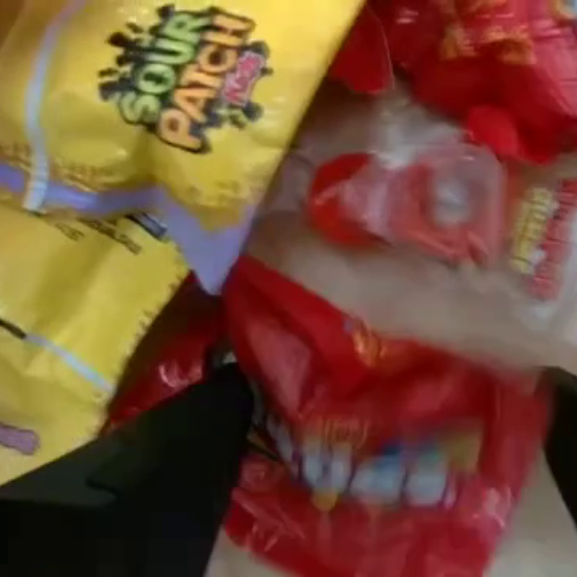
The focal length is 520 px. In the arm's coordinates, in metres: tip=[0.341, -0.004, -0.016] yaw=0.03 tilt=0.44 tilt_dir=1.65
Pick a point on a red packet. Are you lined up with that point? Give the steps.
Red packet: at (374, 441)
Going straight down, the gripper lands at: (394, 380)
Gap right in the image ~ -0.004 m
Gap up in the image ~ -0.010 m
Image right, in the arm's axes = (cos(yaw), sin(yaw)) = (cos(0.03), sin(0.03)) = (1.000, 0.030)
Image up, in the arm's axes = (-sin(yaw), cos(yaw)) = (-0.030, 1.000)
Move = gap right * image right + gap up * image up = -0.004 * (1.000, 0.030) + (-0.010) * (-0.030, 1.000) = (-0.004, -0.010) m
New position = tip + move = (0.341, -0.004) + (-0.004, -0.010) = (0.337, -0.014) m
Distance to move = sqrt((-0.004)**2 + (-0.010)**2) = 0.011 m
Lined up (within 0.02 m)? 0.011 < 0.02, so yes
